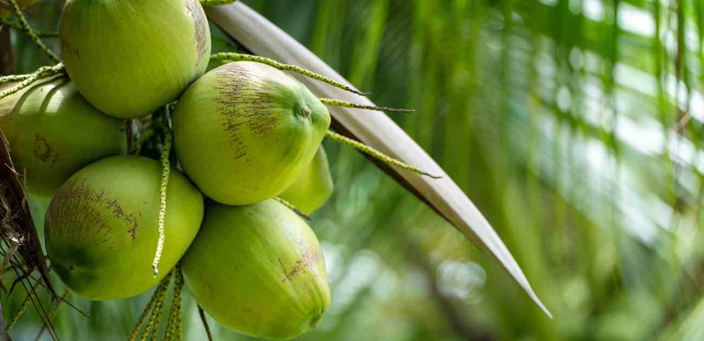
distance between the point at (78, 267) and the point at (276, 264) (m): 0.25
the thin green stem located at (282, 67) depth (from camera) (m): 1.31
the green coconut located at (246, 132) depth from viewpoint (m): 1.23
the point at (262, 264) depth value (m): 1.31
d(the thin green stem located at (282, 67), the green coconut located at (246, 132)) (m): 0.12
